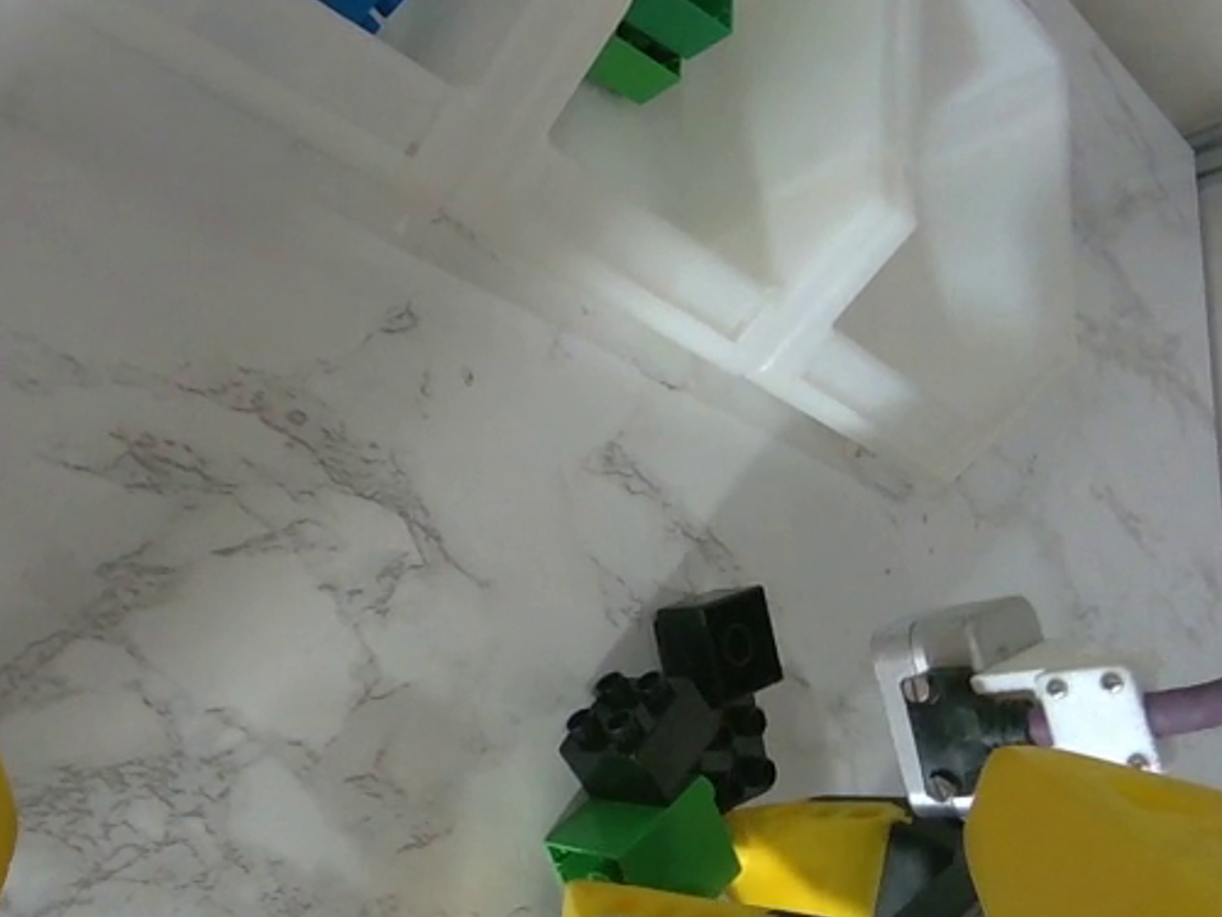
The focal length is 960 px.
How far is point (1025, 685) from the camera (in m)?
0.180
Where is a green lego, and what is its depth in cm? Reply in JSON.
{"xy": [673, 847], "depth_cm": 25.6}
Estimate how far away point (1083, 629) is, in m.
0.494
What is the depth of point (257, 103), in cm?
21.9
